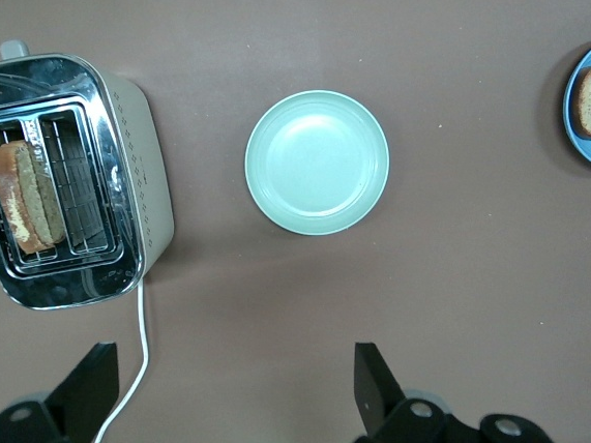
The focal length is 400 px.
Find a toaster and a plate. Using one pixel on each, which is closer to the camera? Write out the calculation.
Toaster: at (84, 119), depth ≈ 37.8 cm
Plate: at (318, 148), depth ≈ 56.4 cm
Compare the depths: 37.8 < 56.4
Answer: toaster
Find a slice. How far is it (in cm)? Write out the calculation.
Position in the image: (24, 186)
Opposite edges: (9, 142), (44, 248)
Span in the image = √((44 - 9)² + (248 - 142)²) = 112 px
Physical span ≈ 10.0 cm
Depth = focal length · physical span / span in the image = 400 · 10.0 / 112 = 35.7 cm
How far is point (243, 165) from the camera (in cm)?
57.2
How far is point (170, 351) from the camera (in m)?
0.611
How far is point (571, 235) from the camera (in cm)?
60.3
